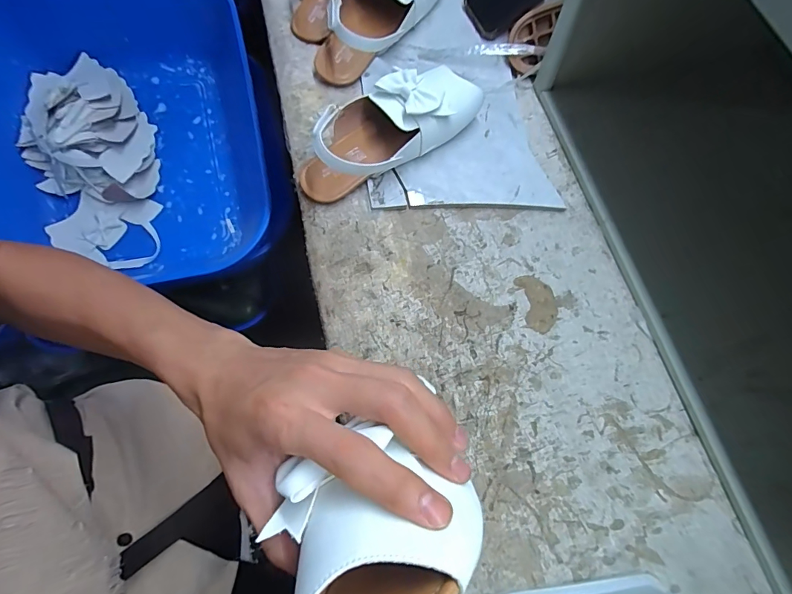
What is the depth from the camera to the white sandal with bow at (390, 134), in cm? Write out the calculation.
Edges: (299, 185), (482, 89)
True size parallel to the image plane ≈ 21.8 cm
Size in pixels = √((482 − 299)² + (185 − 89)²) = 207 px
Focal length ≈ 420 px
Depth = focal length × true size ÷ size in pixels = 420 × 21.8 ÷ 207 = 44.2 cm
